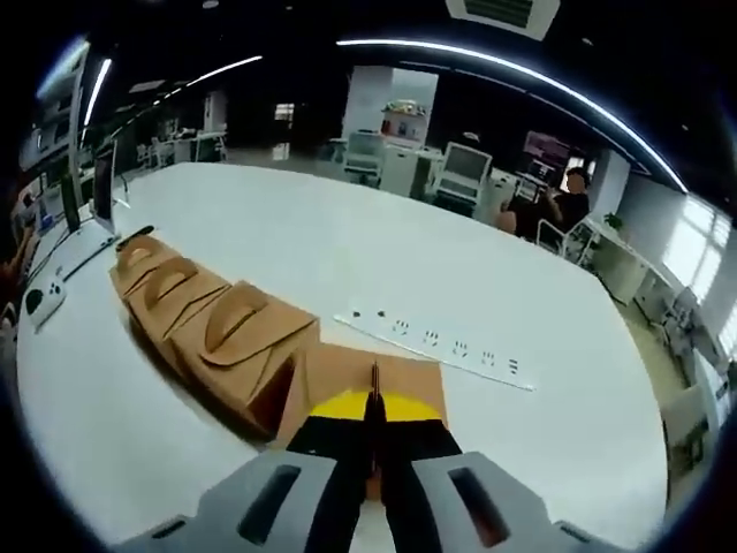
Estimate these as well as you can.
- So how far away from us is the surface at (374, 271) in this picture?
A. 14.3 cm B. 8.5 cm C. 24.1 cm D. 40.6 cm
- D
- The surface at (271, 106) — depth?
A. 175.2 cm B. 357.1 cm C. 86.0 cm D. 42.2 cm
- B
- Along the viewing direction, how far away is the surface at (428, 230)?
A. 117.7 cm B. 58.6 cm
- B
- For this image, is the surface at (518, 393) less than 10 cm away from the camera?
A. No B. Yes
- A
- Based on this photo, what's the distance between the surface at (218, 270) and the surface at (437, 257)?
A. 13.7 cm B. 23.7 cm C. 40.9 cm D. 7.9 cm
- C
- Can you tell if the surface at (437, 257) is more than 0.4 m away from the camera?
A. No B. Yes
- B
